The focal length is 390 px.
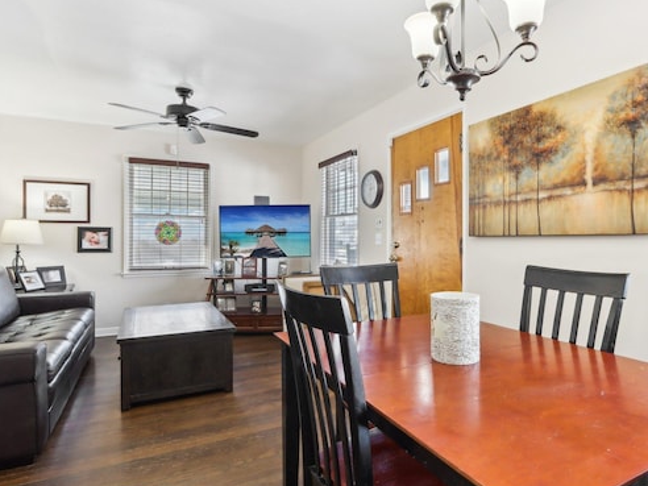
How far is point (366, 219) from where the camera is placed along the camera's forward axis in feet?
13.6

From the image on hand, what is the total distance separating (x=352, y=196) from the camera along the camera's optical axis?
4.47 m

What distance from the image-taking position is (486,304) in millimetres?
2640

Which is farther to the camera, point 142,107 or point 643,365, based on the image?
point 142,107

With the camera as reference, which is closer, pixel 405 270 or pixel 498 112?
pixel 498 112

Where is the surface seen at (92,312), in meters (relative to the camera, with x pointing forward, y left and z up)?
(3.89, 2.17, -0.66)

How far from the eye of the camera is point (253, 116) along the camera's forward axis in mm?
4466

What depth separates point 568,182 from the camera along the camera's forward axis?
80.8 inches

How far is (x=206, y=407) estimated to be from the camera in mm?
2815

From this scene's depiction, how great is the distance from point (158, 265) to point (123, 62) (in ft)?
9.10

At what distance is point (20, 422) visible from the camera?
2.16 meters

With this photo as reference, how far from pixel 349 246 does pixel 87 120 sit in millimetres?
3402

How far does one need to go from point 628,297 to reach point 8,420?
3204mm

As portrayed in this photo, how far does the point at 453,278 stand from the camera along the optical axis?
2.95 meters

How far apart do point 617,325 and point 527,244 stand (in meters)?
0.97

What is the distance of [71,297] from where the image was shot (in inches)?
155

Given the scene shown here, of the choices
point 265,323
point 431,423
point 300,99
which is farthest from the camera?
point 265,323

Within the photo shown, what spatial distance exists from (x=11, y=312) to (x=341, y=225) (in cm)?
323

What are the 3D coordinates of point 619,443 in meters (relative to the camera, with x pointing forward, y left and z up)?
(0.78, -0.62, -0.42)

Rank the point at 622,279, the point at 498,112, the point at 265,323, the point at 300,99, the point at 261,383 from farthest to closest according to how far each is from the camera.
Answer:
the point at 265,323, the point at 300,99, the point at 261,383, the point at 498,112, the point at 622,279

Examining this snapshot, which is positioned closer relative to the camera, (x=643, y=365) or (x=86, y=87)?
(x=643, y=365)

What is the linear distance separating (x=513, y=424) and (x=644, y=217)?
1468mm

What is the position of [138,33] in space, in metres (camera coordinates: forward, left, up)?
(2.62, 1.20, 1.38)
